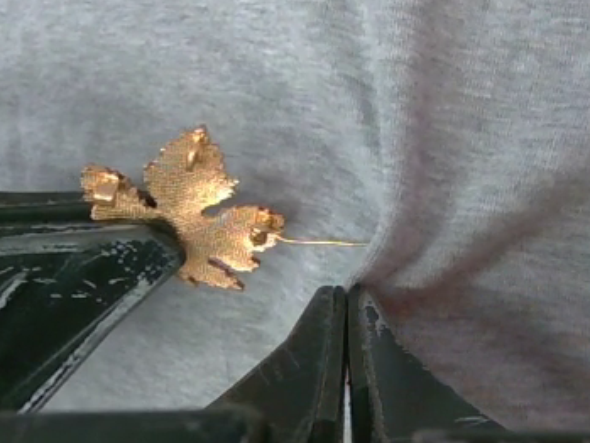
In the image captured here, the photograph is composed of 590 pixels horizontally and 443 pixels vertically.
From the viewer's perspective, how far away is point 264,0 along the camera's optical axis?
7.30 inches

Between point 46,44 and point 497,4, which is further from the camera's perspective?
point 46,44

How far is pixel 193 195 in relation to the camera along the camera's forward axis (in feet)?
0.520

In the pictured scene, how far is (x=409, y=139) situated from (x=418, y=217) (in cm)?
1.8

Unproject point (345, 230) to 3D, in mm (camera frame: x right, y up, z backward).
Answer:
(14, -3, -179)

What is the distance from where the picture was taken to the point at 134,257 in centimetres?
16.1

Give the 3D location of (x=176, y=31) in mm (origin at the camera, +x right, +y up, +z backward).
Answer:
(-36, 58, -207)

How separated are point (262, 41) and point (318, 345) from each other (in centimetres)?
10.9

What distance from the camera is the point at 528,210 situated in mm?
145

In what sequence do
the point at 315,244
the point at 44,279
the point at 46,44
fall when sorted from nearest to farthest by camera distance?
the point at 44,279 → the point at 315,244 → the point at 46,44

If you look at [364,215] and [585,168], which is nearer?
[585,168]

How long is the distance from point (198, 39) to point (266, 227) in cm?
7.1

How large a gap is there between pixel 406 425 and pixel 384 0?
11.1 centimetres

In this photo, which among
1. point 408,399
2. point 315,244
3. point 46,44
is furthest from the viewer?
point 46,44

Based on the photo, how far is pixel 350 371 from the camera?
9.9 cm

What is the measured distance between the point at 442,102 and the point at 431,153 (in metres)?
0.012

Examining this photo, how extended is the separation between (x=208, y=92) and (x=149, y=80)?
26mm

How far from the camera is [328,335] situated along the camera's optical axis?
11.1 centimetres

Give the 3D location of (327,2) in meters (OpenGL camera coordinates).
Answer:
(0.009, 0.057, -0.173)

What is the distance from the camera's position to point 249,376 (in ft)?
0.309

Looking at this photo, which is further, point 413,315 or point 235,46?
point 235,46

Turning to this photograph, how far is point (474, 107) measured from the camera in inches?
5.92

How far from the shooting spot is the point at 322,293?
0.460 feet
